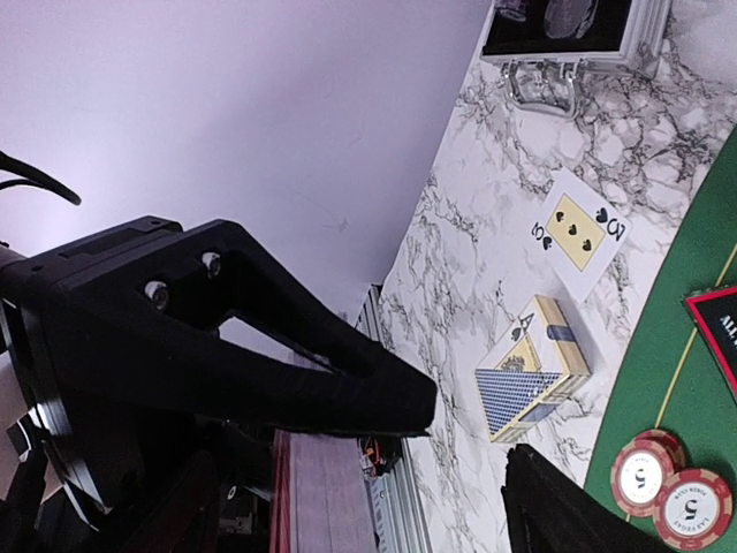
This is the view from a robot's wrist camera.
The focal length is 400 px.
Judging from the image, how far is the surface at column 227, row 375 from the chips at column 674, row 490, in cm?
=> about 18.9cm
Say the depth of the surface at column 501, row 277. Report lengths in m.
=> about 0.323m
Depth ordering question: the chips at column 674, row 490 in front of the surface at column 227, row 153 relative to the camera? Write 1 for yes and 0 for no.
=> 1
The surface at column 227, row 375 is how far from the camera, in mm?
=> about 67mm
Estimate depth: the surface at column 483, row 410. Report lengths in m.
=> about 0.308m
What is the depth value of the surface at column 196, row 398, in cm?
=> about 6.8cm
